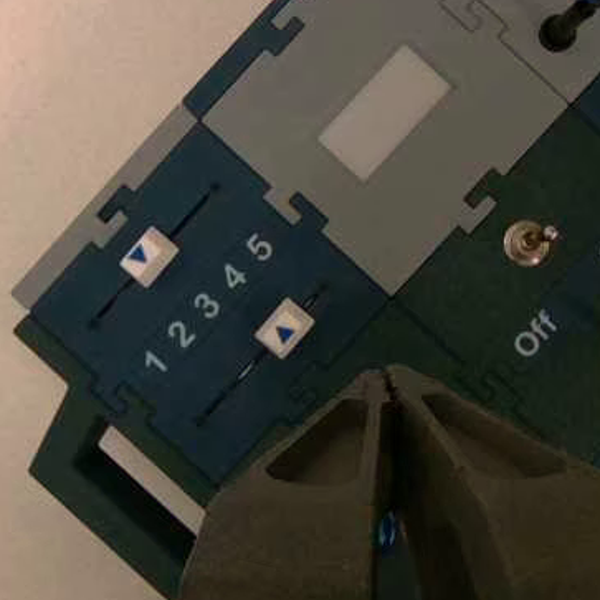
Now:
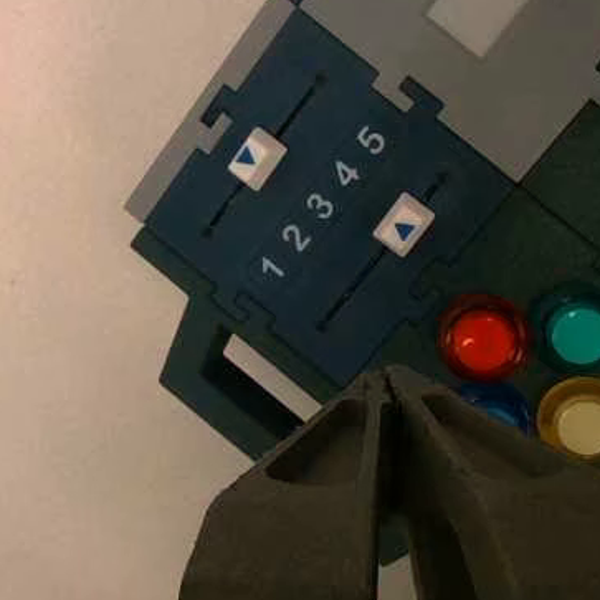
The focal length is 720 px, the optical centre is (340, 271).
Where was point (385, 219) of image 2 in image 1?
[268, 321]
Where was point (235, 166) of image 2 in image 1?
[127, 261]
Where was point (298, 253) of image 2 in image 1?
[182, 349]
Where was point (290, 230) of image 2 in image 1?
[176, 326]
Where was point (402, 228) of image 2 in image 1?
[283, 332]
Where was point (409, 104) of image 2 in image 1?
[296, 217]
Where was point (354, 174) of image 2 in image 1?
[241, 277]
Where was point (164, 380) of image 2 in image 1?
[34, 471]
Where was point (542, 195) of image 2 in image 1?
[413, 309]
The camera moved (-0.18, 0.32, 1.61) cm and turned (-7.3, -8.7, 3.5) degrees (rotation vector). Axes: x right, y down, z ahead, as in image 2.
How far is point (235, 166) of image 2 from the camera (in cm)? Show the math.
In image 1: (127, 261)
Lens distortion: small
Without the rotation = (127, 261) rotated by (7.3, 8.7, -3.5) degrees = (237, 180)
Disparity in y = 180 − 166 = 14 px
Pixels from centre = 180 − 271 = -91 px
Depth = (focal length × move down − pixels from centre × move ahead) ÷ disparity = (720 × 0.32 − (-91) × 1.61) ÷ 14 = (230.4 − (-146.51)) ÷ 14 = 376.91 ÷ 14 = 26.9 cm
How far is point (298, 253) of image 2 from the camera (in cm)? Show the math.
In image 1: (182, 349)
Lens distortion: small
Without the rotation = (182, 349) rotated by (7.3, 8.7, -3.5) degrees = (297, 262)
Disparity in y = 262 − 253 = 9 px, too small to triangulate
Depth ≈ 26.8 cm
